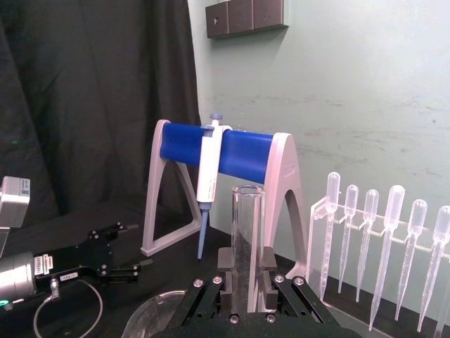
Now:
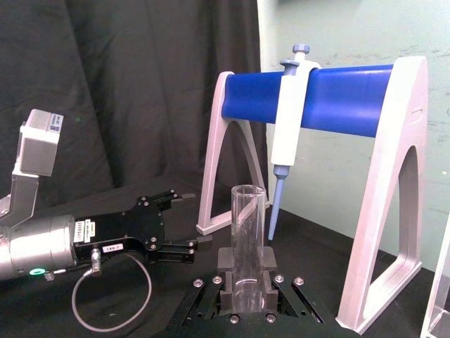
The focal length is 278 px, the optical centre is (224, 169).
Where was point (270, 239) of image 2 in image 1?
[199, 258]
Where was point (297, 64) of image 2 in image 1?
[213, 129]
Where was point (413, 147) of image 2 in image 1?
[290, 190]
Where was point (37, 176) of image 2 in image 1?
[9, 228]
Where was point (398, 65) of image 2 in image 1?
[275, 137]
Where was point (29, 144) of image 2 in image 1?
[6, 206]
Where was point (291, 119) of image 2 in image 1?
[210, 169]
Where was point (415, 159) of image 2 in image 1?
[294, 197]
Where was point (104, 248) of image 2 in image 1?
[61, 277]
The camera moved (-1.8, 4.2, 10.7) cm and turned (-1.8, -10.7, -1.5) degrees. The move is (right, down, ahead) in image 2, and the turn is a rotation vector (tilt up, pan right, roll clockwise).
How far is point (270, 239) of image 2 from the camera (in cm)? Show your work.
Same point in image 1: (199, 258)
Lens distortion: small
With the camera's turn undone = (199, 258) rotated by (1.8, 10.7, 1.5) degrees = (249, 248)
Parallax in x = 249 − 270 = -21 px
Pixels from centre = 249 − 224 = 25 px
Depth = (focal length × move right − pixels from centre × move ahead) / parallax = (278 × (-1.8) − 25 × 10.7) / (-21) = (-500.4 − 267.5) / (-21) = -767.9 / (-21) = 36.6 cm
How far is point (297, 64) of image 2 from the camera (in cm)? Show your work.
Same point in image 1: (213, 129)
Lens distortion: small
With the camera's turn undone = (213, 129) rotated by (1.8, 10.7, 1.5) degrees = (266, 120)
Parallax in y = 120 − 64 = 56 px
Pixels from centre = 120 − 169 = -49 px
Depth = (focal length × move down − pixels from centre × move ahead) / parallax = (278 × 4.2 − (-49) × 10.7) / 56 = (1167.6 − (-524.3)) / 56 = 1691.9 / 56 = 30.2 cm
